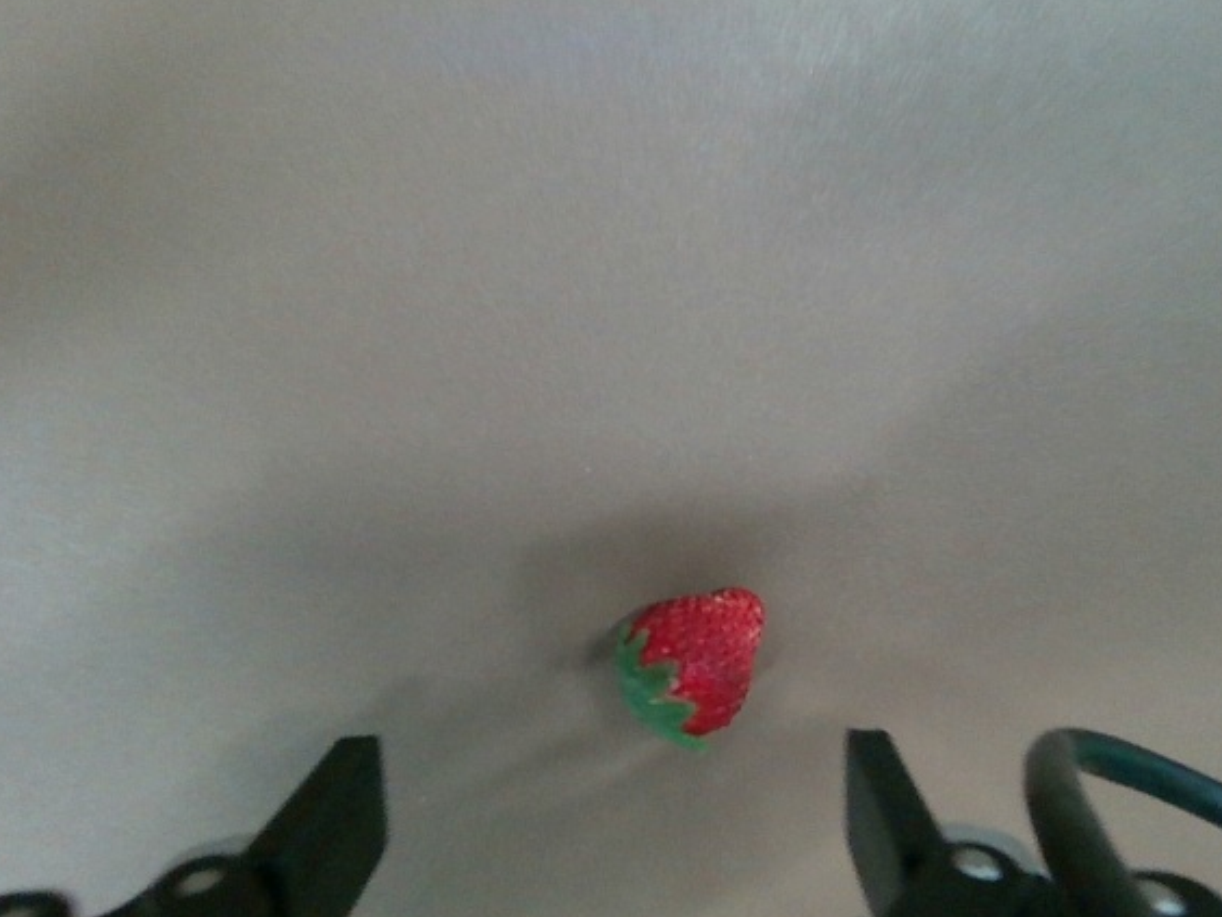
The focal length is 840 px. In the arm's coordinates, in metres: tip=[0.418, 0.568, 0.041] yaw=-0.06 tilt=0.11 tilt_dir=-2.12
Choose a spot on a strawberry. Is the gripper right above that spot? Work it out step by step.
Strawberry: at (687, 653)
Where the gripper would land: (626, 683)
Gap right in the picture ~ 0.015 m
Gap up in the picture ~ 0.008 m
Picture right, in the arm's axes = (cos(yaw), sin(yaw)) = (cos(-0.06), sin(-0.06)) = (0.998, -0.060)
Picture up, in the arm's axes = (-sin(yaw), cos(yaw)) = (0.060, 0.998)
Move = gap right * picture right + gap up * picture up = 0.015 * (0.998, -0.060) + 0.008 * (0.060, 0.998) = (0.015, 0.007) m
Target = tip + move = (0.418, 0.568) + (0.015, 0.007) = (0.433, 0.575) m
Distance to move = sqrt(0.015**2 + 0.007**2) = 0.017 m
Lined up (within 0.02 m)? 0.017 < 0.02, so yes
